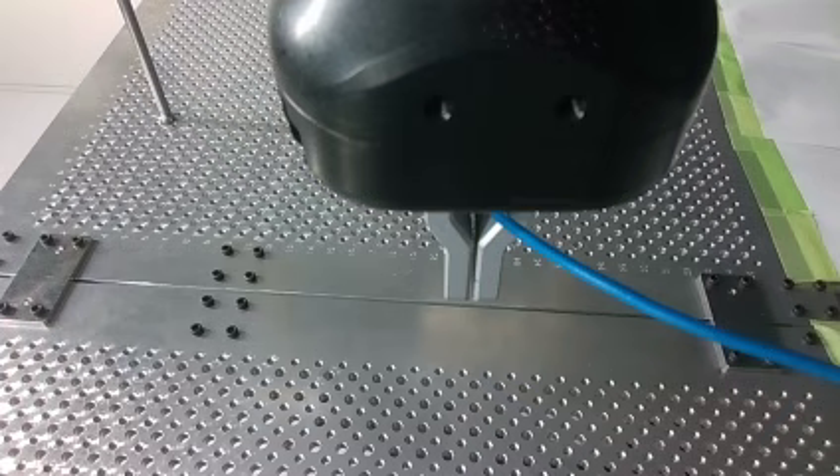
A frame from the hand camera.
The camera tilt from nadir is 42 deg.
